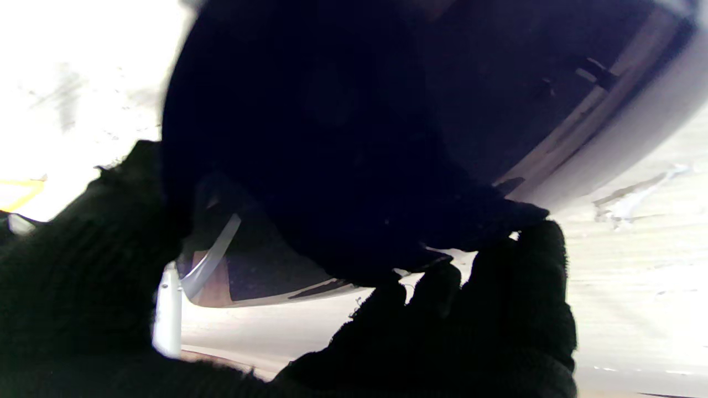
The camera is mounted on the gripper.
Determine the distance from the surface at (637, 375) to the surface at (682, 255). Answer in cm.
Close to 24.7cm.
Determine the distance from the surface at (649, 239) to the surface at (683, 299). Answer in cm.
Close to 8.1cm.
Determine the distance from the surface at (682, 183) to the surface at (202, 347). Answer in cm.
Close to 78.3cm.
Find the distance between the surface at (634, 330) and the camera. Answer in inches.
8.9in from the camera.
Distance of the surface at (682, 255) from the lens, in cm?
Estimated at 15.1cm.
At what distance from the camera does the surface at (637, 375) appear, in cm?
30.3cm.
